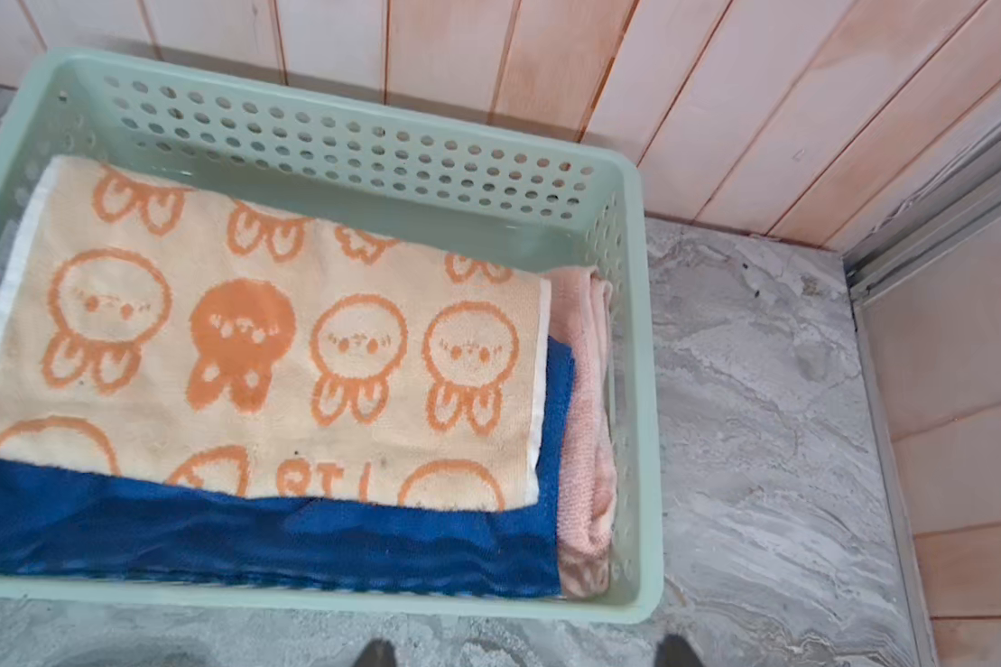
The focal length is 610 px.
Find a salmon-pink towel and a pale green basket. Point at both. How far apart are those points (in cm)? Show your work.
Salmon-pink towel: pixel (586, 432), depth: about 33.0 cm
Pale green basket: pixel (356, 107), depth: about 34.7 cm
Difference in the image plane: about 21.5 cm
Depth difference = 34.7 - 33.0 = 1.7 cm
Total distance = sqrt(difference in the image plane^2 + depth difference^2) = sqrt(21.5^2 + 1.7^2) = 21.6 cm
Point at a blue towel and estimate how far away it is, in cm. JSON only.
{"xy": [225, 536], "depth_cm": 28.9}
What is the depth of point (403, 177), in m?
0.392
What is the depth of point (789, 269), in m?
0.486
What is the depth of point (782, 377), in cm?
44.6
